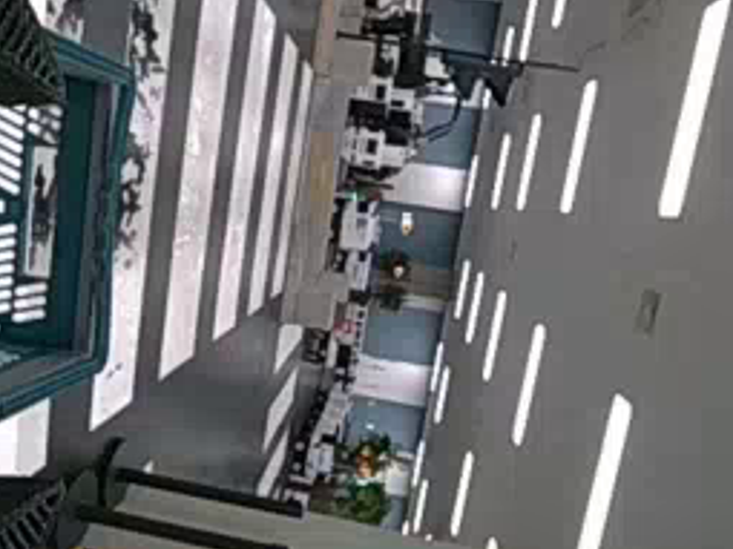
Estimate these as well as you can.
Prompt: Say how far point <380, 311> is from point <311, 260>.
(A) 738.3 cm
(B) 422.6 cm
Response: (A)

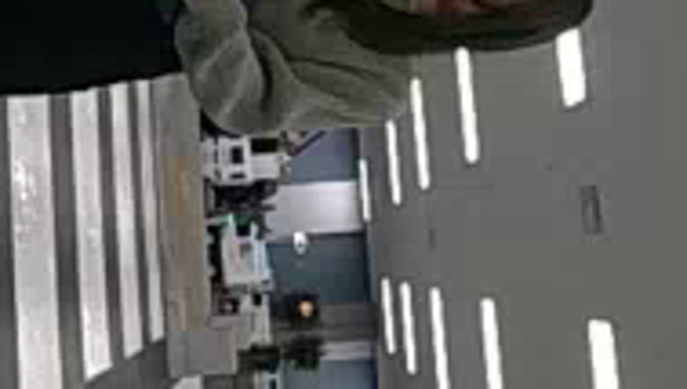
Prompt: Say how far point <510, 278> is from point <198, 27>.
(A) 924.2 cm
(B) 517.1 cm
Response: (B)

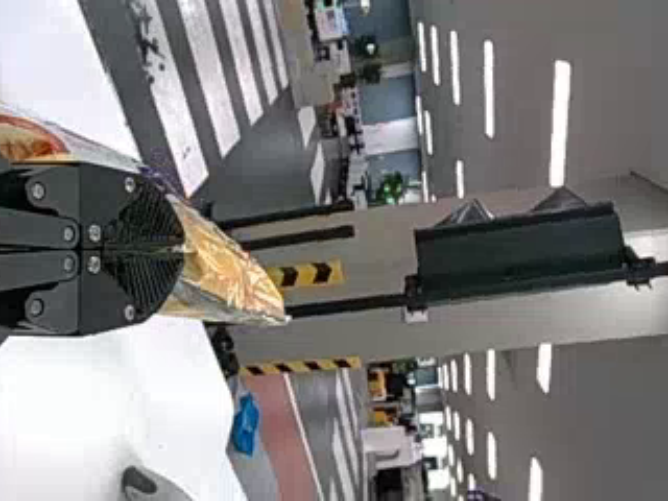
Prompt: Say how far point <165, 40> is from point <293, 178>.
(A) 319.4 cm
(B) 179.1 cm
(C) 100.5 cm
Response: (A)

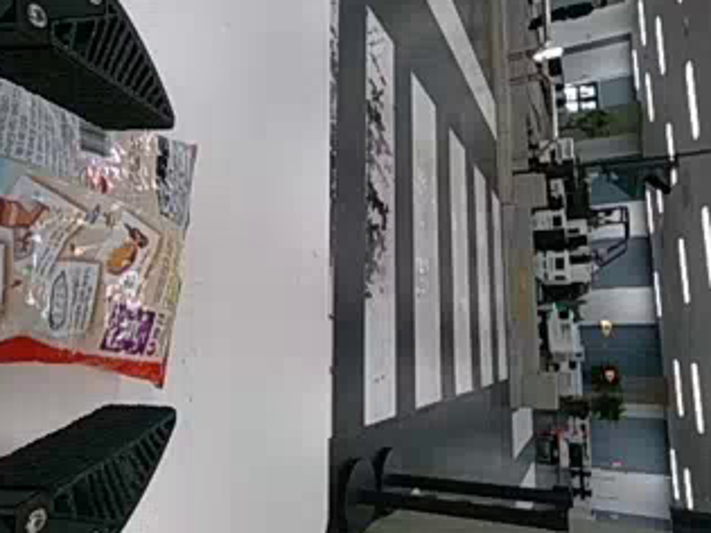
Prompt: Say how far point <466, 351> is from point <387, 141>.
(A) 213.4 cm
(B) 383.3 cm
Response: (A)

